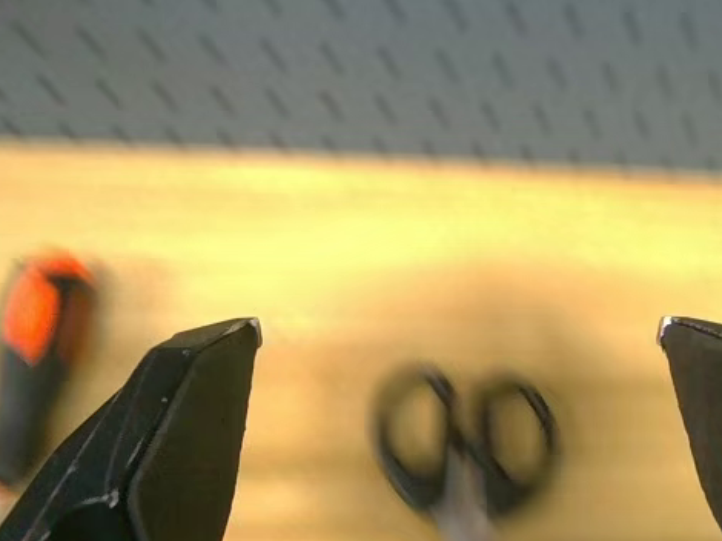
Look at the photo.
<question>How far apart are pixel (x=672, y=54) and pixel (x=481, y=48) in real space, point to point? Tell me briefly.</question>
<answer>Estimated: 8.1 centimeters.</answer>
<question>In this image, which is closer: pixel (x=145, y=478) or pixel (x=695, y=3)? Tell me briefly.</question>
<answer>Looks like pixel (x=145, y=478).</answer>
<question>What's the as-the-crow-flies distance from pixel (x=145, y=478) to pixel (x=641, y=48)? Tell me briefly.</question>
<answer>Around 25.9 centimeters, point to point.</answer>
<question>Guess how far pixel (x=625, y=126) is from the lens. Answer in a sentence.</question>
<answer>The depth is 27.9 centimeters.</answer>
<question>What's the depth to pixel (x=672, y=54)? Answer in a sentence.</question>
<answer>The depth is 25.0 centimeters.</answer>
<question>Distance from pixel (x=625, y=126) to pixel (x=217, y=83)? Tell me briefly.</question>
<answer>~18.8 centimeters</answer>
<question>Check: pixel (x=481, y=48) nearer than 11 centimeters to camera? (Y/N)</question>
<answer>N</answer>
